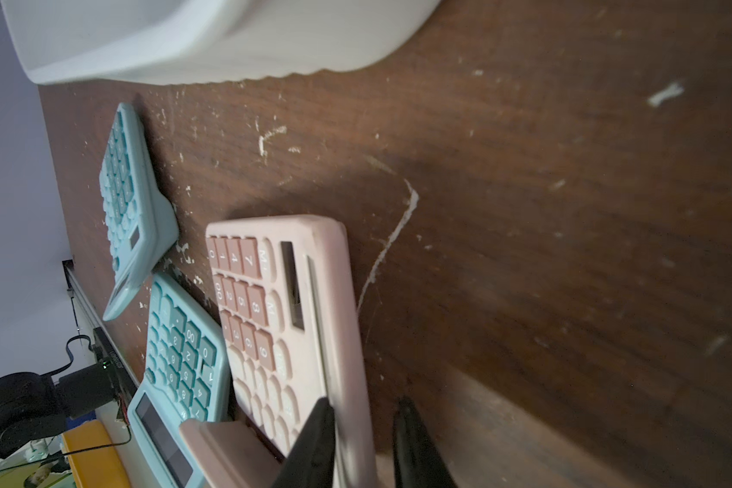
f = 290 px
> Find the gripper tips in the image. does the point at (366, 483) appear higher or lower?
lower
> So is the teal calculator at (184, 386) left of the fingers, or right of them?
left
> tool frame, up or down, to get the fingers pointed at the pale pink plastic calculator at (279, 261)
up
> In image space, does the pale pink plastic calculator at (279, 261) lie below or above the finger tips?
above
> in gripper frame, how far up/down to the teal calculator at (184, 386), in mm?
down 103
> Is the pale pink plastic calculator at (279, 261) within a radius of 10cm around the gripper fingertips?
yes
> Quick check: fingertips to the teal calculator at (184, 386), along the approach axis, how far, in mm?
96
